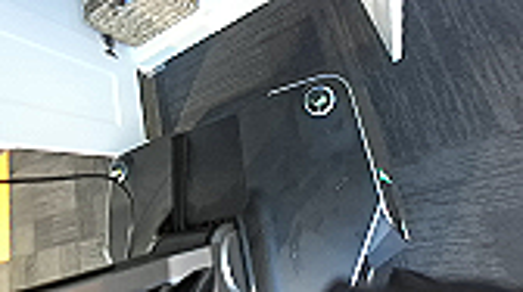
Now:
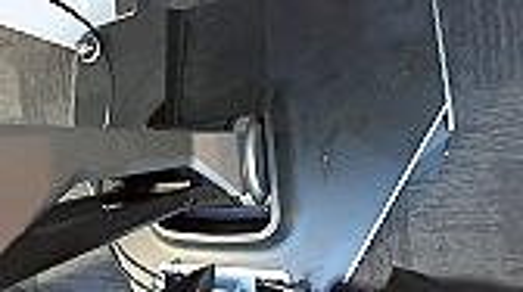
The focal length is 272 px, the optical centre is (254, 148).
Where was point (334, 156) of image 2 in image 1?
[301, 252]
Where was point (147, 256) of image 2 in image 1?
out of view
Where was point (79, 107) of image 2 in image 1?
[113, 217]
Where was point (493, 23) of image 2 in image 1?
[444, 104]
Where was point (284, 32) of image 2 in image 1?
[254, 150]
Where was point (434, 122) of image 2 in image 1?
[373, 219]
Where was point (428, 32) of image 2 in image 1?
[356, 144]
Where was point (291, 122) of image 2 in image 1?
[264, 224]
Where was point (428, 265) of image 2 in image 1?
out of view
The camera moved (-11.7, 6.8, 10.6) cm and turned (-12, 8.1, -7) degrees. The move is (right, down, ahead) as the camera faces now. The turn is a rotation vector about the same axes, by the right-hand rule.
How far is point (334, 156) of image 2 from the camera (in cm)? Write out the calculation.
Same point in image 1: (301, 252)
Lens distortion: small
Corrected for the turn = (301, 252) rotated by (12, -8.1, 7) degrees = (252, 192)
Disparity in x = 252 - 334 = -82 px
Pixels from centre = 252 - 254 = -2 px
Depth = (focal length × move right - pixels from centre × move ahead) / disparity = (272 × (-11.7) - (-2) × 10.6) / (-82) = (-3182.4 - (-21.2)) / (-82) = -3161.2 / (-82) = 38.6 cm
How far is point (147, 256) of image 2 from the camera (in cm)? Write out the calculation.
Same point in image 1: out of view, so can't triangulate
Estimated depth ≈ 46.5 cm
